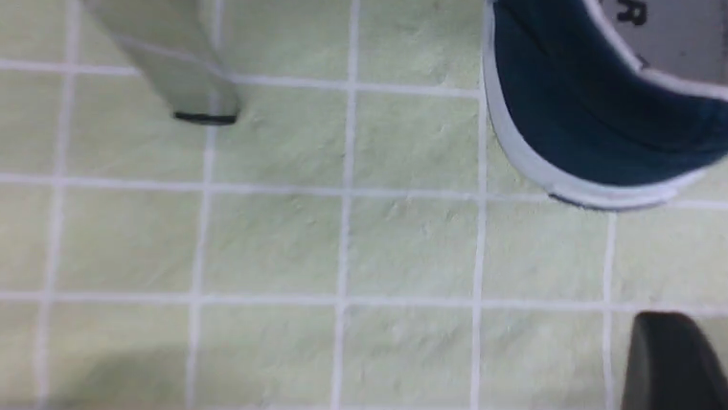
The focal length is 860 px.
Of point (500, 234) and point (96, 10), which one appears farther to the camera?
point (500, 234)

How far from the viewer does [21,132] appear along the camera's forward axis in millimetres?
311

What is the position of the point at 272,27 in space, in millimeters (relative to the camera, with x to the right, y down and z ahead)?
(-33, -65, 316)

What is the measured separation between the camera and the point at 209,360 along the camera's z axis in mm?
304

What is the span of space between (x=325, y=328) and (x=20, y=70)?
138 millimetres

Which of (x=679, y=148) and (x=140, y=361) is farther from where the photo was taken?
(x=140, y=361)

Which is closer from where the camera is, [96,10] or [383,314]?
[96,10]

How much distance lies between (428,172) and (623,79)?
0.483 feet

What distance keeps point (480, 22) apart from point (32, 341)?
0.624 ft

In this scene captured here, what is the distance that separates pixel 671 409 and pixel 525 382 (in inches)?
8.71

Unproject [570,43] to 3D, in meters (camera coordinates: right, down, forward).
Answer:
(0.043, -0.033, 0.175)

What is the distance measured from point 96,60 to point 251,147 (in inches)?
2.41

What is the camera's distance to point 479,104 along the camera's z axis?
31.6 cm

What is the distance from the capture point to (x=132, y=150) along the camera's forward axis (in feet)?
1.020

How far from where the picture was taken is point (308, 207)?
30.9 centimetres

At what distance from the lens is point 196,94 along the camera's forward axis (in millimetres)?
274

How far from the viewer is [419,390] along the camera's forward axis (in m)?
0.305

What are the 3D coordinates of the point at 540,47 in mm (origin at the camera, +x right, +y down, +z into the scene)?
(38, -34, 185)

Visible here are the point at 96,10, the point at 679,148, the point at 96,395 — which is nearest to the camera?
the point at 679,148

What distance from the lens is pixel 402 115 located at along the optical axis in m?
0.314

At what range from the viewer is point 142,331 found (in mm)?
304

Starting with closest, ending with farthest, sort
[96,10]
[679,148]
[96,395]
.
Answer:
[679,148] < [96,10] < [96,395]

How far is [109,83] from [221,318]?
9.1 cm
